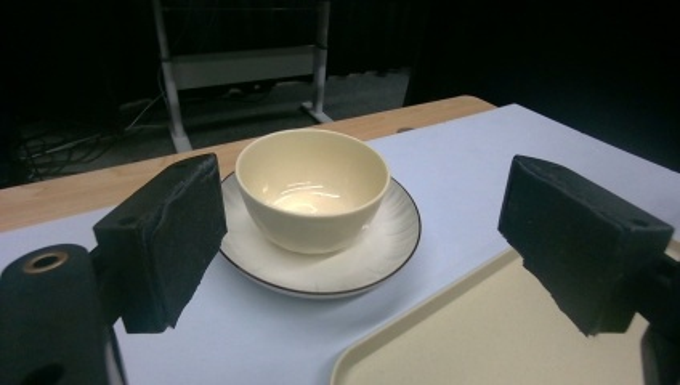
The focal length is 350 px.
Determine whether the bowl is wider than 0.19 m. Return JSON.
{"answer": false}
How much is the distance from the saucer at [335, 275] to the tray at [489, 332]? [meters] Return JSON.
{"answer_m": 0.120}
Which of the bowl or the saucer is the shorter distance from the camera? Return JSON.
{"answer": "saucer"}
